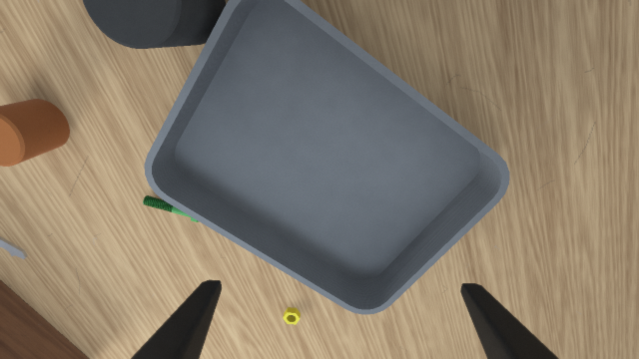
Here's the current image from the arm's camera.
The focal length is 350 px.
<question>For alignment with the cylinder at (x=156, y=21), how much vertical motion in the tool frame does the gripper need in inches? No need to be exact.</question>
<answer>up by 3</answer>
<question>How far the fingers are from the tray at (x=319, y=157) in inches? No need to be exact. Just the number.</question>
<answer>3</answer>
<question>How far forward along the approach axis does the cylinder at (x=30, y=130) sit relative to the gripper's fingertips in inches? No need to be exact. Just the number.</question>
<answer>3</answer>
